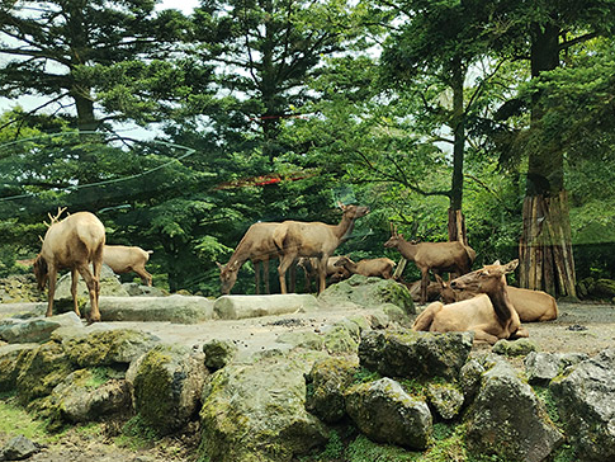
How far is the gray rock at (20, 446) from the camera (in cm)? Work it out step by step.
Opposite edges: (0, 459), (39, 445)
Real size ≈ 36.4 cm
Size in the image = √((39 − 0)² + (459 − 445)²) = 41 px
Focal length ≈ 540 px
Depth = focal length × real size / size in the image = 540 × 36.4 / 41 = 479.4 cm
